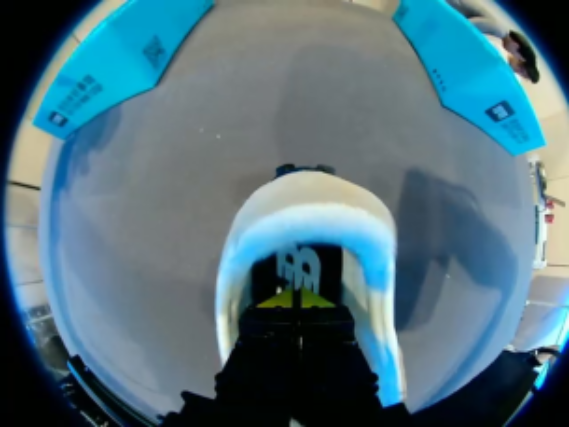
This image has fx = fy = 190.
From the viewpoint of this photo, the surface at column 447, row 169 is 17.5 cm away.
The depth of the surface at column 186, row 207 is 14.9 cm.
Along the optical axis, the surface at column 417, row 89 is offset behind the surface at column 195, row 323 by 3.2 cm.
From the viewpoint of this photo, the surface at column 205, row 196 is 15.1 cm away.
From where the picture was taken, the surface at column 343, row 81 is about 16.6 cm away.
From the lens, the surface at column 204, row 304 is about 14.7 cm away.
